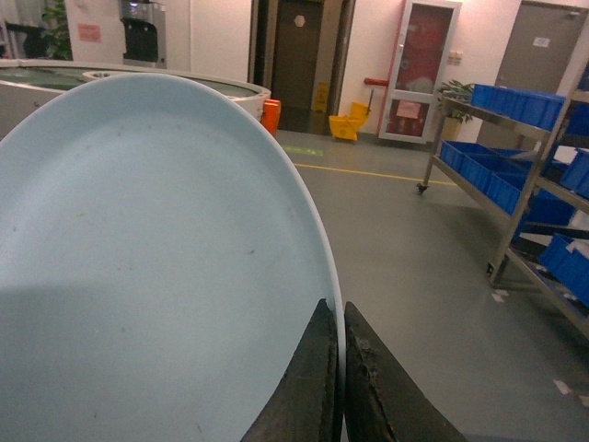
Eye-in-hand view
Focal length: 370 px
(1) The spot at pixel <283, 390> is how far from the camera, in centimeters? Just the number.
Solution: 6.8
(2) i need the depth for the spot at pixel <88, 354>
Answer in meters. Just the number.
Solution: 0.130
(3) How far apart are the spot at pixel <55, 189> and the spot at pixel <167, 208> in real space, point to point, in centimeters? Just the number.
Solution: 5.3
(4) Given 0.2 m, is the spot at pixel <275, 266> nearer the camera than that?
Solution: Yep.
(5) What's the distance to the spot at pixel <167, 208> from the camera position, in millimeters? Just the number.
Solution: 136
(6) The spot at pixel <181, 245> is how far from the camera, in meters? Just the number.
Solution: 0.130
